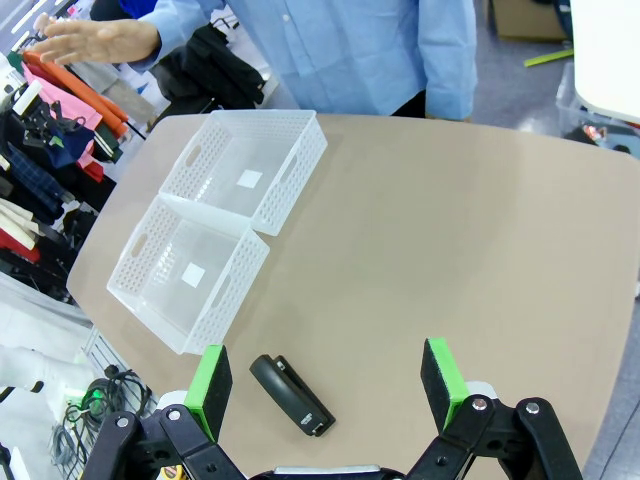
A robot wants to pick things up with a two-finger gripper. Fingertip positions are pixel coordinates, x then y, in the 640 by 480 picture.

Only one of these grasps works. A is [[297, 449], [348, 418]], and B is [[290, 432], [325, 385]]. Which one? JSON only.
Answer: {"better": "B", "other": "slips"}

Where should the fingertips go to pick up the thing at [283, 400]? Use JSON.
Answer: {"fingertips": [[278, 420], [314, 373]]}

